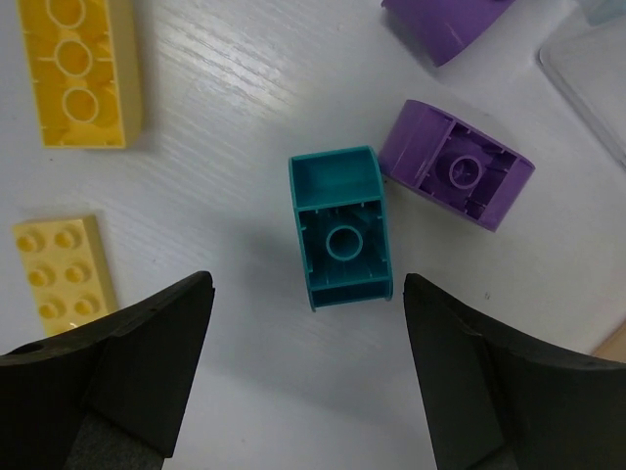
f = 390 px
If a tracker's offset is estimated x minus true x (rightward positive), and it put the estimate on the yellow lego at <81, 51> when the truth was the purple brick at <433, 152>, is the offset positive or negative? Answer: negative
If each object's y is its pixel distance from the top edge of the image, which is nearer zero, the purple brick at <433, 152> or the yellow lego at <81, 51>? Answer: the yellow lego
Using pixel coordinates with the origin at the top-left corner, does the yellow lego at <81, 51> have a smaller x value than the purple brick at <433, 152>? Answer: yes
